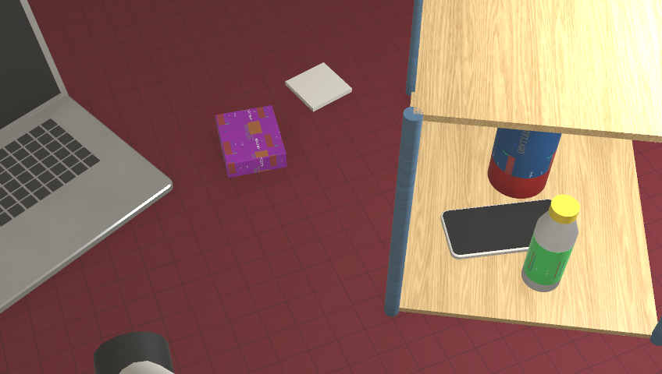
<question>Depth to the tile at pixel (318, 86), please. Tell me briefly.</question>
<answer>Looks like 47.1in.</answer>
<question>Depth to the box at pixel (250, 141), please. Tell me briefly.</question>
<answer>Looks like 43.3in.</answer>
<question>Depth to pixel (485, 323), please. Tell me briefly.</question>
<answer>Looks like 37.7in.</answer>
<question>Depth to pixel (7, 168), please. Tell me briefly.</question>
<answer>Looks like 42.9in.</answer>
